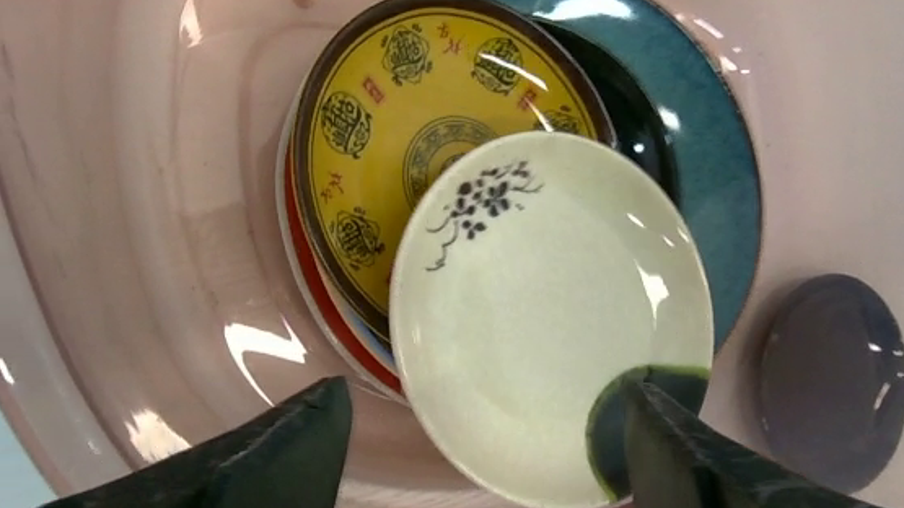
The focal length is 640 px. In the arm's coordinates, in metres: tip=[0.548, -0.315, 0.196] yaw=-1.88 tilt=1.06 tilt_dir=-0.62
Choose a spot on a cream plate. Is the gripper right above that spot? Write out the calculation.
Cream plate: at (549, 272)
Where the gripper would land: (329, 389)
Error right in the image: about 0.070 m
Error up in the image: about 0.048 m
Image right, in the arm's axes = (cos(yaw), sin(yaw)) = (cos(-1.88), sin(-1.88)) = (-0.304, -0.953)
Image up, in the arm's axes = (-sin(yaw), cos(yaw)) = (0.953, -0.304)
Move = error right * image right + error up * image up = 0.070 * (-0.304, -0.953) + 0.048 * (0.953, -0.304) = (0.024, -0.081) m
Target = tip + move = (0.548, -0.315) + (0.024, -0.081) = (0.572, -0.396) m
Length of the move = sqrt(0.024^2 + (-0.081)^2) = 0.084 m
Lined up (within 0.02 m)? 0.084 >= 0.02, so no
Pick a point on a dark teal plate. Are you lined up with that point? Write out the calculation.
Dark teal plate: at (720, 204)
Where the gripper would land: (329, 389)
Error right in the image: about 0.171 m
Error up in the image: about 0.090 m
Image right, in the arm's axes = (cos(yaw), sin(yaw)) = (cos(-1.88), sin(-1.88)) = (-0.304, -0.953)
Image up, in the arm's axes = (-sin(yaw), cos(yaw)) = (0.953, -0.304)
Move = error right * image right + error up * image up = 0.171 * (-0.304, -0.953) + 0.090 * (0.953, -0.304) = (0.034, -0.190) m
Target = tip + move = (0.548, -0.315) + (0.034, -0.190) = (0.582, -0.505) m
Length of the move = sqrt(0.034^2 + (-0.190)^2) = 0.193 m
Lined up (within 0.02 m)? 0.193 >= 0.02, so no
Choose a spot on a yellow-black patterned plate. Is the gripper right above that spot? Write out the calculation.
Yellow-black patterned plate: at (434, 74)
Where the gripper would land: (329, 389)
Error right in the image: about 0.021 m
Error up in the image: about 0.124 m
Image right, in the arm's axes = (cos(yaw), sin(yaw)) = (cos(-1.88), sin(-1.88)) = (-0.304, -0.953)
Image up, in the arm's axes = (-sin(yaw), cos(yaw)) = (0.953, -0.304)
Move = error right * image right + error up * image up = 0.021 * (-0.304, -0.953) + 0.124 * (0.953, -0.304) = (0.112, -0.058) m
Target = tip + move = (0.548, -0.315) + (0.112, -0.058) = (0.660, -0.373) m
Length of the move = sqrt(0.112^2 + (-0.058)^2) = 0.126 m
Lined up (within 0.02 m)? 0.126 >= 0.02, so no
